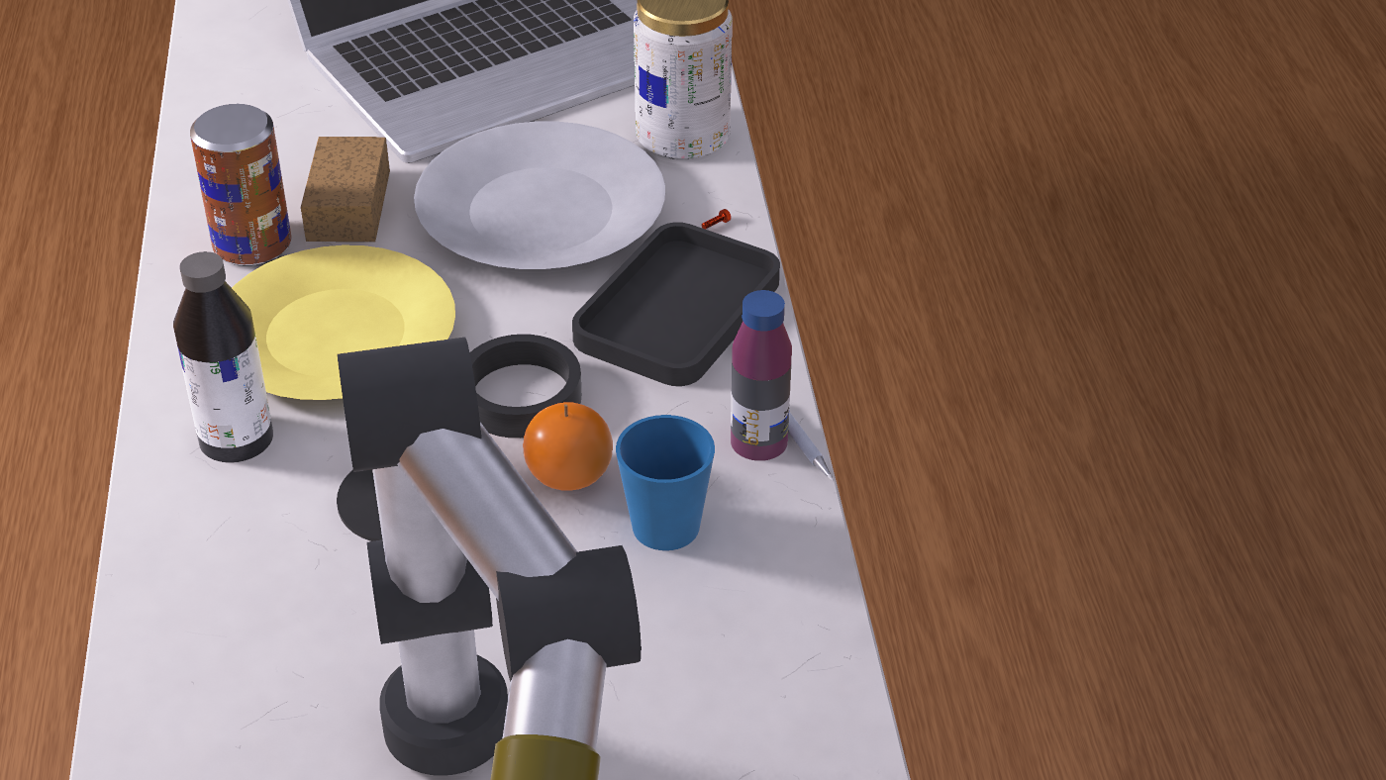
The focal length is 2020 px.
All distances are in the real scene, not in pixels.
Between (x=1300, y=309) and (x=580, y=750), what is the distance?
81.00 inches

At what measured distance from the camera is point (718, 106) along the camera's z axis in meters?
1.763

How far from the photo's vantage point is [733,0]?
11.310ft

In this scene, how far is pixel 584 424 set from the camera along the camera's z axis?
144.6cm

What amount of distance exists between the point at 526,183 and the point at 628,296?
0.591 ft

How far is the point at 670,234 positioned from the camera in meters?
1.692

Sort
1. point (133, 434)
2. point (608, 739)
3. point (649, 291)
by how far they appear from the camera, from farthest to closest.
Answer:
point (649, 291), point (133, 434), point (608, 739)

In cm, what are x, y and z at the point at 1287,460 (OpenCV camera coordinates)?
(76.5, 9.1, 259.7)

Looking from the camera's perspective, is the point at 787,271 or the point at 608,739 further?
the point at 787,271

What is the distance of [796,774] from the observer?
128.6cm

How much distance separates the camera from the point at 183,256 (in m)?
1.685

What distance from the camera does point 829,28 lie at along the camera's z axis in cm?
338.1

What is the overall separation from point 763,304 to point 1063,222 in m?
1.638

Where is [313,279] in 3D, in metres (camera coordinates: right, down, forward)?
(-0.310, -0.090, 1.649)

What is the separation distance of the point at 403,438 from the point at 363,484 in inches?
17.83

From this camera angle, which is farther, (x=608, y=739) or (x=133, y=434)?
(x=133, y=434)

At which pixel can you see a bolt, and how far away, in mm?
[718,219], 1714 mm

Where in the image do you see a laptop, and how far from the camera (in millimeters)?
[465, 61], 1889 millimeters

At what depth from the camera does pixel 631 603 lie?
3.369ft
